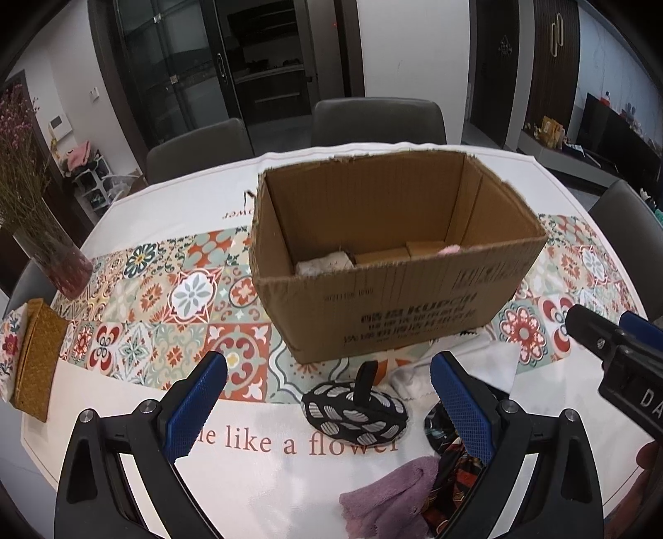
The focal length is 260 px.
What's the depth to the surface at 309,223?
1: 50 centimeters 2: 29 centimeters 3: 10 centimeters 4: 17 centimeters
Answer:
2
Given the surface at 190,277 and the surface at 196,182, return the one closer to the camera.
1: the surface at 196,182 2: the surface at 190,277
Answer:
2
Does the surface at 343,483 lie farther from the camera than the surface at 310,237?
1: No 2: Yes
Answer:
1
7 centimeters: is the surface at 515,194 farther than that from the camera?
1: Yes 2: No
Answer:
1
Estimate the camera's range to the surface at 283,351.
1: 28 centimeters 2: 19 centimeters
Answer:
1
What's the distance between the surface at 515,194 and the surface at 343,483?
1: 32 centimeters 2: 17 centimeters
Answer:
1
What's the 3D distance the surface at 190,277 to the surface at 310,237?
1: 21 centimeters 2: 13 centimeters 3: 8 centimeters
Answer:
1
